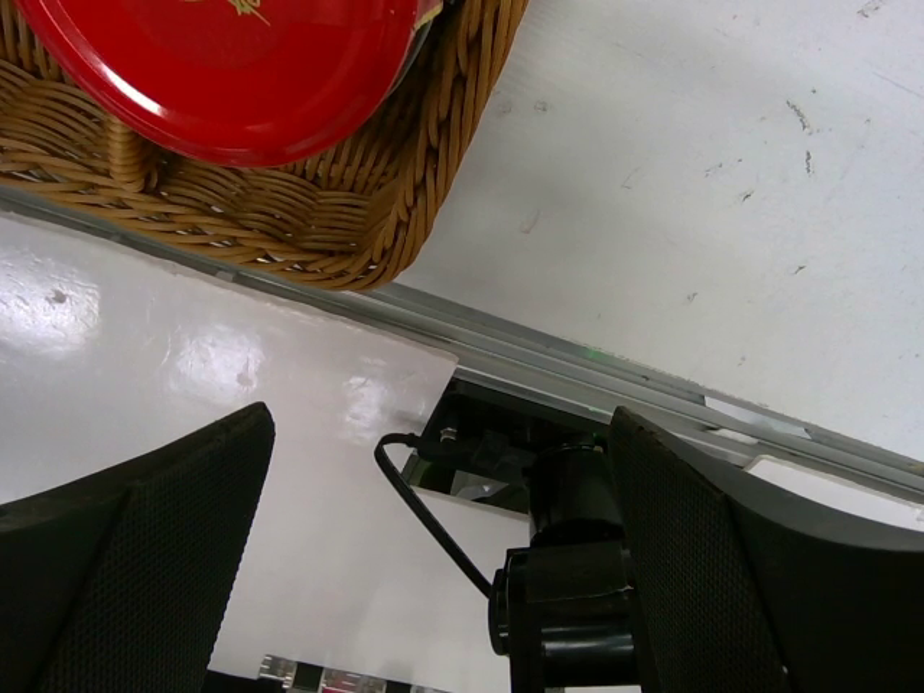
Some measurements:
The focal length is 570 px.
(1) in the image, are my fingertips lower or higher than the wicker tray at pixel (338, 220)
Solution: lower
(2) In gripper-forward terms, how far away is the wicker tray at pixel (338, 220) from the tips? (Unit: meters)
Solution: 0.106
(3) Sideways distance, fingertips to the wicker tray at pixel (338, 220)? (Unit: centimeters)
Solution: 4.5 to the left
